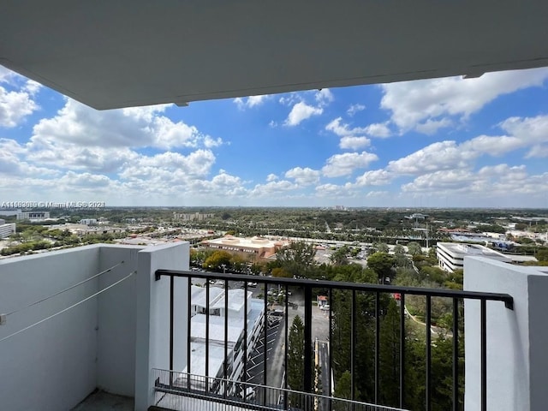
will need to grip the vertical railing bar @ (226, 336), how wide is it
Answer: ~0.02 m
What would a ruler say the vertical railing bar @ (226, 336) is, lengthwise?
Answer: ~0.75 m
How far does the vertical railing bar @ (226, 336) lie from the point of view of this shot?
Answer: ~1.81 m
